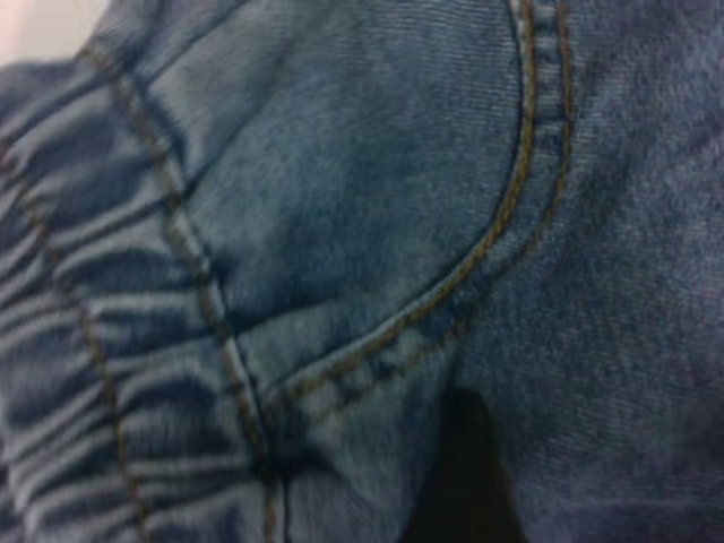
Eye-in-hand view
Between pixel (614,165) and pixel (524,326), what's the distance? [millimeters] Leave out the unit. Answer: 32
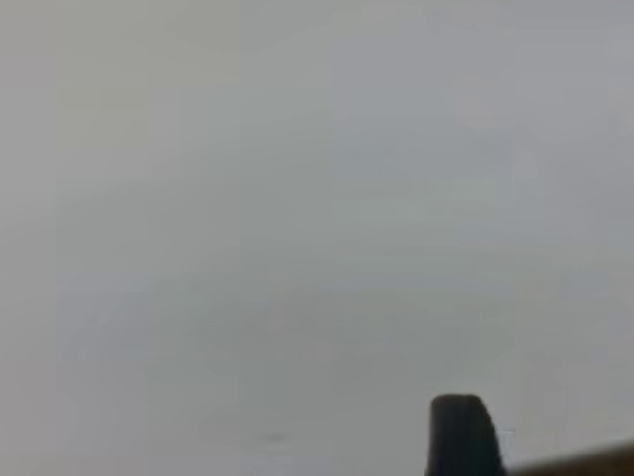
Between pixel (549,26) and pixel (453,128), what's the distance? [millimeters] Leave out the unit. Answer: 78
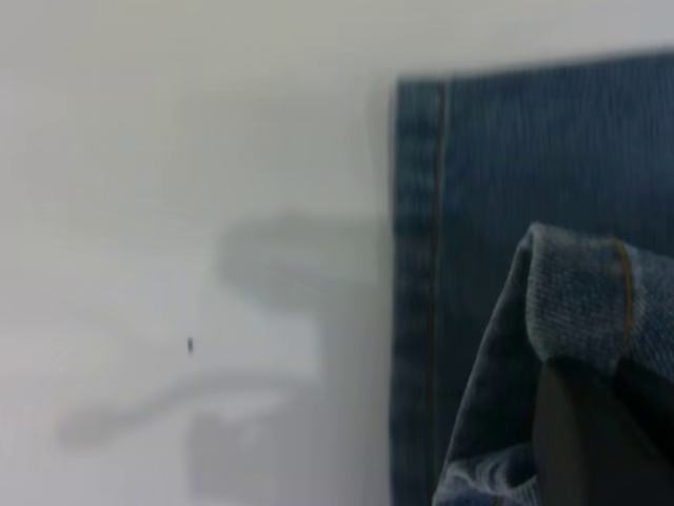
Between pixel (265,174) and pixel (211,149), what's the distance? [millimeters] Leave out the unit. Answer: 20
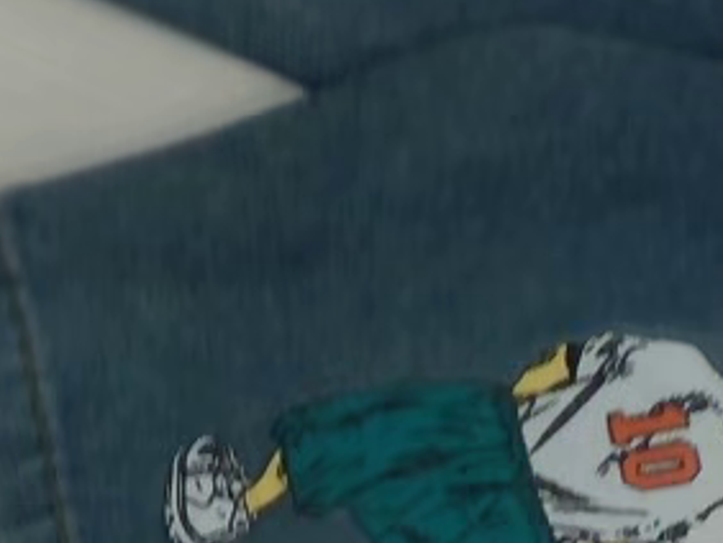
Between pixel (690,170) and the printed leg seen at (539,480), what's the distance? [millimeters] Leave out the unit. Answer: 77
